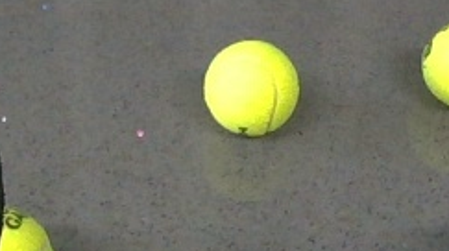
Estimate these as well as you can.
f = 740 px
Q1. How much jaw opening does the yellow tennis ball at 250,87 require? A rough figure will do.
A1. about 66 millimetres

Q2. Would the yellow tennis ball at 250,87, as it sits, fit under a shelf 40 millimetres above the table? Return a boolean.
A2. false

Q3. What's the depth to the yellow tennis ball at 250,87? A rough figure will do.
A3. about 503 millimetres

